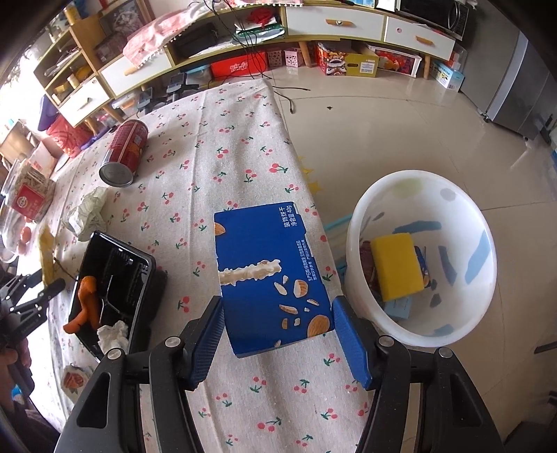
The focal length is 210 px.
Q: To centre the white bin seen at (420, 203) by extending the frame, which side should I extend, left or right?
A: right
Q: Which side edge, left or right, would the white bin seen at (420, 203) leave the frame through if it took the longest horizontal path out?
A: left
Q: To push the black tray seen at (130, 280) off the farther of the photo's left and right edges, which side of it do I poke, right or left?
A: left
